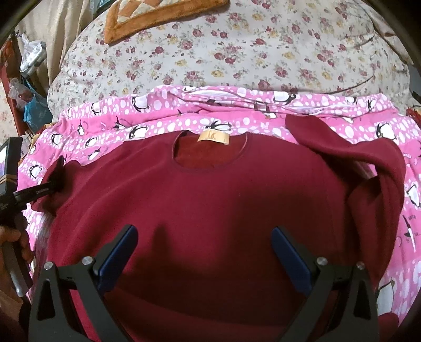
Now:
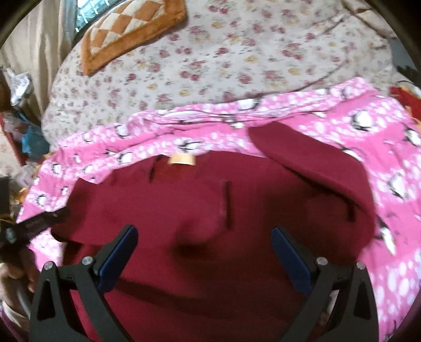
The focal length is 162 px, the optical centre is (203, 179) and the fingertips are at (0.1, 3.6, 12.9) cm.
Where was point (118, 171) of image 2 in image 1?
[131, 144]
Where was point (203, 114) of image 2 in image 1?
[236, 97]
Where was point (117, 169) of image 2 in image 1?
[130, 141]
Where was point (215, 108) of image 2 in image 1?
[251, 94]
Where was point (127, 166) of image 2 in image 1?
[142, 139]
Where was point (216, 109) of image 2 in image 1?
[251, 95]
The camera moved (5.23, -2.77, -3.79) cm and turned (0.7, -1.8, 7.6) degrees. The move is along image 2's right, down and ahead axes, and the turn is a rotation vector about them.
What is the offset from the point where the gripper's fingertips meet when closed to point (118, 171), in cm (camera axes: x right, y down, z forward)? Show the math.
Match in image 1: (131, 144)
Lens distortion: too large to triangulate
Estimated depth ≈ 30.5 cm
Right of the camera ≈ -17.7 cm
Down from the camera ≈ -1.7 cm
Offset = (right, down, depth) - fingertips = (-17.7, -1.7, 30.5) - (0.1, 3.6, 12.9) = (-17.8, -5.3, 17.6) cm
If I closed now, would that point be between the fingertips? no
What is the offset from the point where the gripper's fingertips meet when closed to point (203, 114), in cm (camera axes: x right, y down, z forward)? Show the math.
Match in image 1: (236, 97)
Lens distortion: too large to triangulate
Estimated depth ≈ 32.3 cm
Right of the camera ≈ 0.0 cm
Down from the camera ≈ -13.9 cm
Offset = (right, down, depth) - fingertips = (0.0, -13.9, 32.3) - (0.1, 3.6, 12.9) = (-0.1, -17.5, 19.4) cm
If I closed now, would that point be between the fingertips? no
